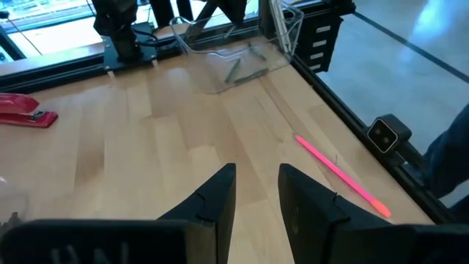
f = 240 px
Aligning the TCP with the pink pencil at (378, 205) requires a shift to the right.
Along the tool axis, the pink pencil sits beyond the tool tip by 0.179 metres.
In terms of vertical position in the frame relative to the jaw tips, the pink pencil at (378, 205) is further down.
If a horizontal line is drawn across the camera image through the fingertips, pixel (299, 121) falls above it.
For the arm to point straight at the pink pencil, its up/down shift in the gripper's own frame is 0.150 metres down.
